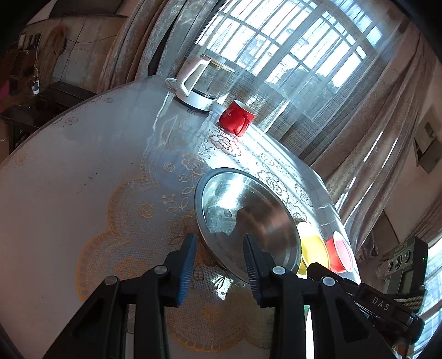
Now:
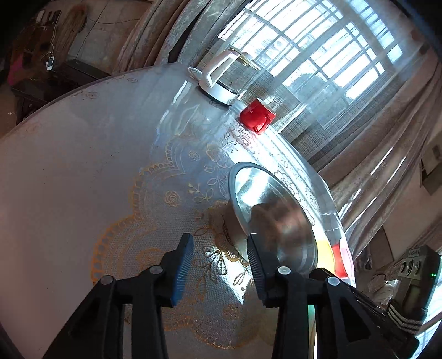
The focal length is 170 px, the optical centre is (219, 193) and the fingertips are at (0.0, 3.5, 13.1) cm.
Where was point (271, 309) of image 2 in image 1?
[265, 310]
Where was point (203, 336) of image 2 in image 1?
[182, 339]
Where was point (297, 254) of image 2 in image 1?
[281, 255]
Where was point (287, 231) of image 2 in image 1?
[270, 233]
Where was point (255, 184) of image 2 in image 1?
[231, 188]
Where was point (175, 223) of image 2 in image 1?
[149, 234]
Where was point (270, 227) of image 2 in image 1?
[253, 229]
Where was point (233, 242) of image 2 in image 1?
[209, 247]
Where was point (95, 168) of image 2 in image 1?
[75, 191]
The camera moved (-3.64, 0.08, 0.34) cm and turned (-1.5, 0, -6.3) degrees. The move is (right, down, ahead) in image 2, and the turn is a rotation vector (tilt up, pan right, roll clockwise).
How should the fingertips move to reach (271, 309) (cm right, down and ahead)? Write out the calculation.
In image 1: (265, 310)
Lens distortion: too large to triangulate
Depth by eye ≈ 18.0 cm
Right of the camera ≈ 7.0 cm
Down from the camera ≈ 15.6 cm
Offset = (right, down, depth) - fingertips = (7.0, 15.6, 18.0) - (0.0, 3.5, 13.1) = (7.0, 12.1, 4.9) cm
Between the fingers? no
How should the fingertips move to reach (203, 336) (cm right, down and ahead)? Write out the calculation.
In image 1: (182, 339)
Lens distortion: too large to triangulate
Depth by eye ≈ 11.9 cm
Right of the camera ≈ -1.6 cm
Down from the camera ≈ 13.7 cm
Offset = (right, down, depth) - fingertips = (-1.6, 13.7, 11.9) - (0.0, 3.5, 13.1) = (-1.6, 10.2, -1.2) cm
Between the fingers? no
